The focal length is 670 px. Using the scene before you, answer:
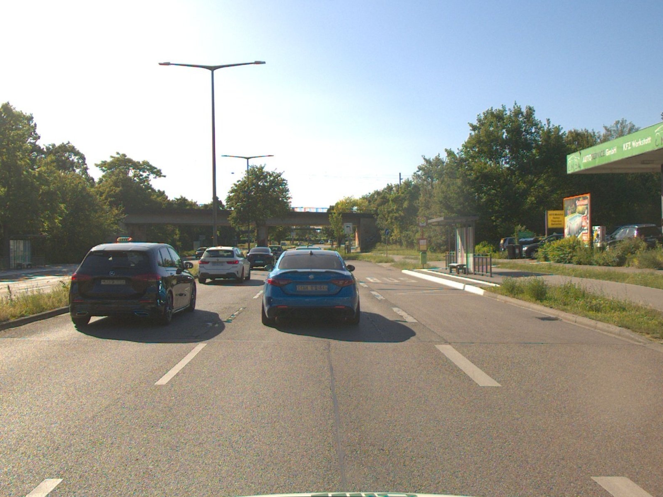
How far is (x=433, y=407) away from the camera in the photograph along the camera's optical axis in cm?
660

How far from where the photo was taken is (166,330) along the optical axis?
477 inches

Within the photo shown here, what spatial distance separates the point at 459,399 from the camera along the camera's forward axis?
698cm

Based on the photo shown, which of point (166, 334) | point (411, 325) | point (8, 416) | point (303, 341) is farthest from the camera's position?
point (411, 325)

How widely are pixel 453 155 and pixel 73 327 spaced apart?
55778 millimetres

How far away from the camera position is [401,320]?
13.8 m

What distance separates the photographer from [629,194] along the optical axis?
185ft

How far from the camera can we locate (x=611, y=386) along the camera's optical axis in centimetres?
762

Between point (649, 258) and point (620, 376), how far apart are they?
22.1 m

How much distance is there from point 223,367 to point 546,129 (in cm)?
6103

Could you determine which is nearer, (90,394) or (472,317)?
(90,394)

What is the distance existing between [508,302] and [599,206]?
41.5 m

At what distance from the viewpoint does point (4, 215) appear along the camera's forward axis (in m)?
54.9

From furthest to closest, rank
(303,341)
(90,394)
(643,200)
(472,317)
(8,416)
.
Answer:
(643,200), (472,317), (303,341), (90,394), (8,416)

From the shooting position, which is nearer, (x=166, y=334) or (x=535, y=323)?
(x=166, y=334)

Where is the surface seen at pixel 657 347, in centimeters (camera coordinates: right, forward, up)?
(515, 1060, -149)

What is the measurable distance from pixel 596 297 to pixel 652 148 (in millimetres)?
16195

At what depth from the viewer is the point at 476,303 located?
18.0m

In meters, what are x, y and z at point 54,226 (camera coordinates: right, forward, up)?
(-24.45, 59.07, 1.85)

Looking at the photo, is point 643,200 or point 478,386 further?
point 643,200

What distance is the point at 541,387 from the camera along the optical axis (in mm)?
7594

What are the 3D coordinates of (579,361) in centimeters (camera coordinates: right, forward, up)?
(340, 921, -148)

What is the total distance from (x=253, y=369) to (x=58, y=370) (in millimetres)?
2461
